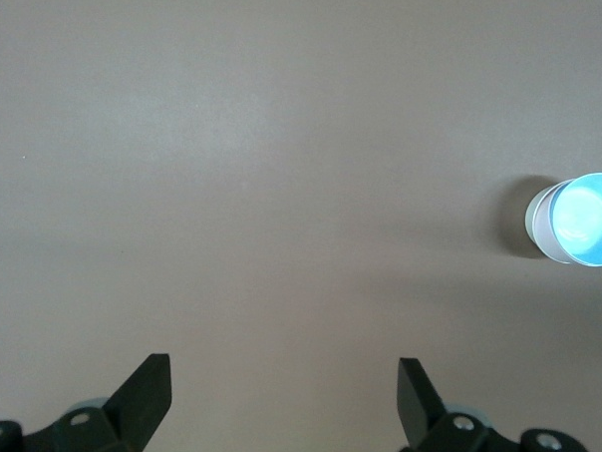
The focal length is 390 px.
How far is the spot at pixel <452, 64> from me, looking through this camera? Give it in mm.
Roughly 547 millimetres.

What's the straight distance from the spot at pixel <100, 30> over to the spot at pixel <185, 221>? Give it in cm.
Roughly 30.4 centimetres.

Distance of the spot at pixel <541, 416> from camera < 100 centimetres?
yes

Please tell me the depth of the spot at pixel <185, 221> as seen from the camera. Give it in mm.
Estimated at 602 millimetres.

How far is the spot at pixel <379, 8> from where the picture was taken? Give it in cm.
Depth: 54.5 centimetres.

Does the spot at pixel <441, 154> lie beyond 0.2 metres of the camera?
yes

